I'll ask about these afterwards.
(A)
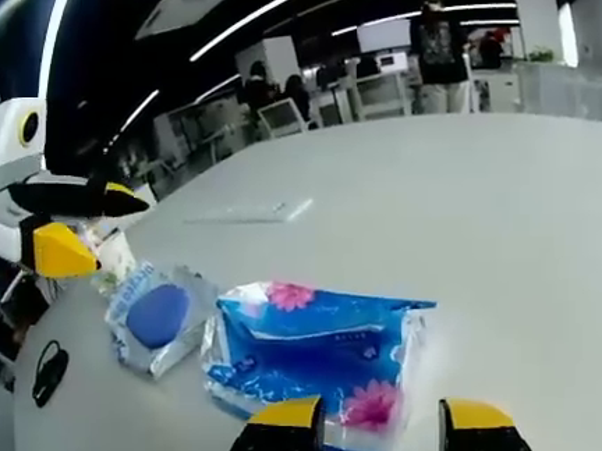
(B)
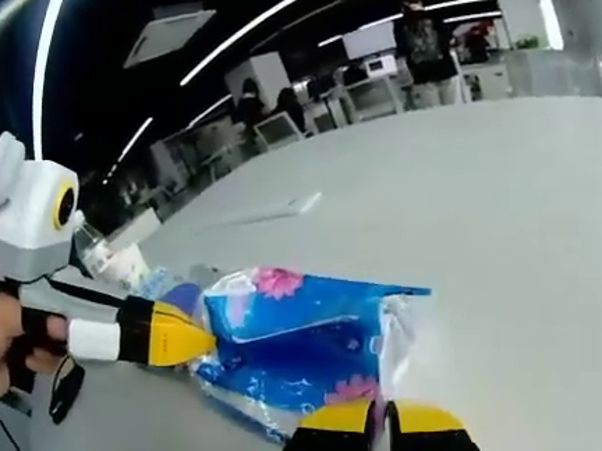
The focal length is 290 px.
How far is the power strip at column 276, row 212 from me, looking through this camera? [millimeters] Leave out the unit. 418
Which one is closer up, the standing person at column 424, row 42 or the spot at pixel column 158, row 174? standing person at column 424, row 42
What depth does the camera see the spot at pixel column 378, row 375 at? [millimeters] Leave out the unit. 115
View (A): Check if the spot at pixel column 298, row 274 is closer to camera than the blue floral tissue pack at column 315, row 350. no
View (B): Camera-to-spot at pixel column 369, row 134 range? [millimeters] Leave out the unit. 667
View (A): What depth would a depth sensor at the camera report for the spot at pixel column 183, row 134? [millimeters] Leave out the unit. 4915
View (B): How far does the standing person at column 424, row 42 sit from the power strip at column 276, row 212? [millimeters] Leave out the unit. 2339
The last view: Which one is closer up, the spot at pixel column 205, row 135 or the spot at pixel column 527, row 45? spot at pixel column 527, row 45
